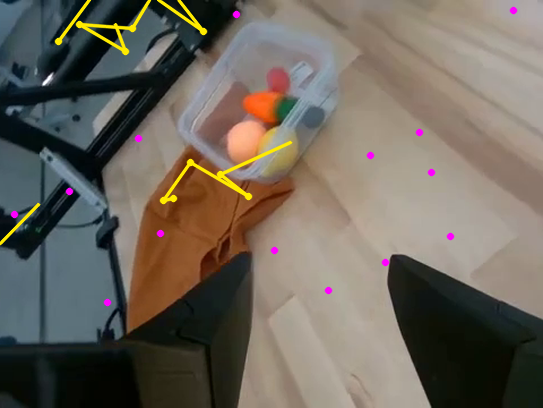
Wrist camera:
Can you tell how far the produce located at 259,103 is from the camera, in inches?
around 17.4 inches

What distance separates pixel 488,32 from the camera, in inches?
around 13.6 inches

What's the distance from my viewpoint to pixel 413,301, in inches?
around 3.6 inches

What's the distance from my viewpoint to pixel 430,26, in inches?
around 15.2 inches

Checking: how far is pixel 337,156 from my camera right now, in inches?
around 15.7 inches

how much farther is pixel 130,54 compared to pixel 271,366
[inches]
around 19.8 inches

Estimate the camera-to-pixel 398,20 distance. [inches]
around 16.4 inches

